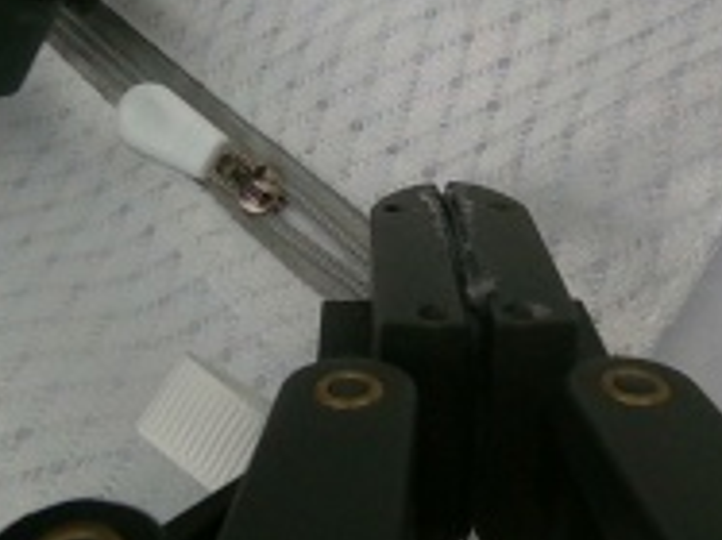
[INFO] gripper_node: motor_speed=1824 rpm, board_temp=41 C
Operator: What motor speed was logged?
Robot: The logged motor speed was 1824 rpm.
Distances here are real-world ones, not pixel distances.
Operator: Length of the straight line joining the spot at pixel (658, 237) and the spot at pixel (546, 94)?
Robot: Around 2.7cm.
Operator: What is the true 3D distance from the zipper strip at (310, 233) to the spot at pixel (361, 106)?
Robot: Looks like 2.2cm.
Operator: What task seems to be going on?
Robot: A robot gripper seems to be handling a zipper on a white textured cloth.
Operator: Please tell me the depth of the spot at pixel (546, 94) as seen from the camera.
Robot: Around 12.1cm.
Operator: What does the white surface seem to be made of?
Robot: Textured fabric
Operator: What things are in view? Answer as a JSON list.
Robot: ["black gripper", "grey zipper strip", "zipper slider with white pull tab", "white ridged piece", "white textured cloth"]
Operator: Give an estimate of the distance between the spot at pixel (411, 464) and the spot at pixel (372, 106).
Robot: About 7.9cm.
